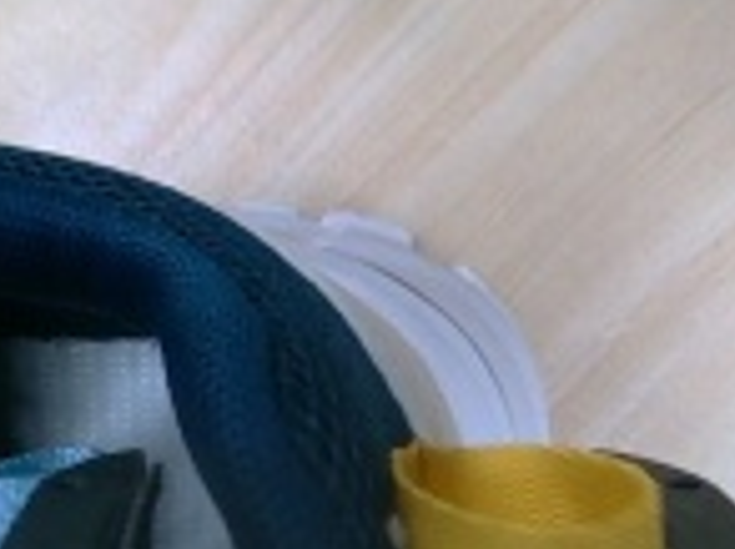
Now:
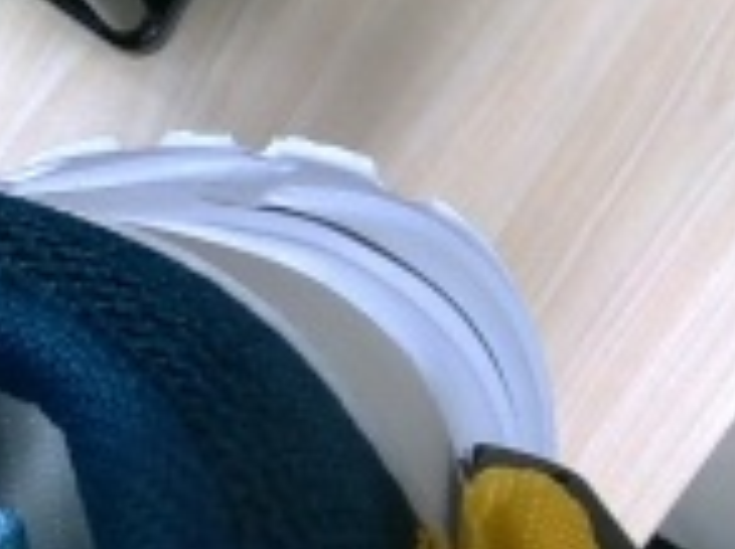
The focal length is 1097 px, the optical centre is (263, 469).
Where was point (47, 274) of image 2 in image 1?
moved
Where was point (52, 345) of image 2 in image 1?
moved
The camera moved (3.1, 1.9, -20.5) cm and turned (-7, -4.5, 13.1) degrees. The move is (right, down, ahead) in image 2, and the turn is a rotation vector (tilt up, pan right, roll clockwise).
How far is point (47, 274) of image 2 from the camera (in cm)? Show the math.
In image 1: it moved, so can't triangulate
Estimated depth ~ 7.7 cm
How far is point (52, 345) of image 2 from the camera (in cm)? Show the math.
In image 1: it moved, so can't triangulate
Estimated depth ~ 7.6 cm
